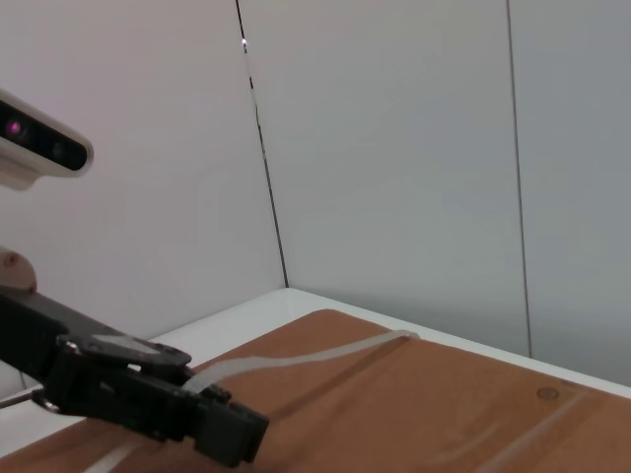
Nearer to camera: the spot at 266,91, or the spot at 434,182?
The spot at 434,182.
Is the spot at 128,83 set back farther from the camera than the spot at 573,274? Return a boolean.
True
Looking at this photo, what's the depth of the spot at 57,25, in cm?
About 72.3 centimetres.
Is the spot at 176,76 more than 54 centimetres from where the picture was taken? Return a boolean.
True
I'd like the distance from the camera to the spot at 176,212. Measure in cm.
About 85.3 centimetres.
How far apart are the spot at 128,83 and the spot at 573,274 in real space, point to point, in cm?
About 58.7 centimetres.
